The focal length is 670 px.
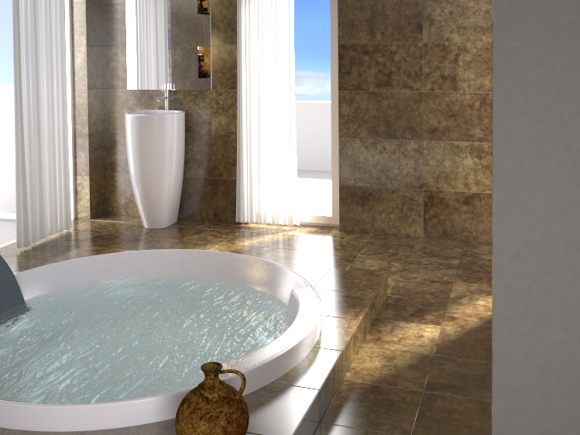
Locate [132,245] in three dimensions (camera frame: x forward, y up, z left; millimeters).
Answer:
(4946, -185, 1116)

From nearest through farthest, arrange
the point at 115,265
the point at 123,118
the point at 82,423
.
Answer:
the point at 82,423
the point at 115,265
the point at 123,118

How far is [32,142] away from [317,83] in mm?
15681

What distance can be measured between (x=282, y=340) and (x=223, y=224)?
269cm

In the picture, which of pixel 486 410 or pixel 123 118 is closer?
pixel 486 410

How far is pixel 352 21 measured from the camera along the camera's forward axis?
478 centimetres

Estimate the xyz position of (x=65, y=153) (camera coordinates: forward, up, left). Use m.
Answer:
(5.18, 0.49, 1.72)

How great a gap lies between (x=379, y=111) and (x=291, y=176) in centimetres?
85

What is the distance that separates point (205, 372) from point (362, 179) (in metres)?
3.03

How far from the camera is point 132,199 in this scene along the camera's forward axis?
5755mm

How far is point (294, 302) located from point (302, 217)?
2093mm

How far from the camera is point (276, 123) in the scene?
513cm

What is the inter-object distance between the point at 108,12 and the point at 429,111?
9.15 ft

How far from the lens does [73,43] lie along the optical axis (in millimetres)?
5373

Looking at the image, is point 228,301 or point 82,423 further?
point 228,301

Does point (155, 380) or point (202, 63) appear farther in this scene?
point (202, 63)

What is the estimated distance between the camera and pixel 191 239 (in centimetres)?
507

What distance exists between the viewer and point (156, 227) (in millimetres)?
5369

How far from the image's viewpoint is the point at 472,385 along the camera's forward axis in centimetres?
293

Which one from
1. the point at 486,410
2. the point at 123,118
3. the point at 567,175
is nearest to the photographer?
the point at 567,175

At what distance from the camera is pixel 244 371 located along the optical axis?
2.63 meters

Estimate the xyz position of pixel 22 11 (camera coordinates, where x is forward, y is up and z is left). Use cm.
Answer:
(456, 143, 188)

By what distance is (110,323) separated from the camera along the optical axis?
11.2 ft
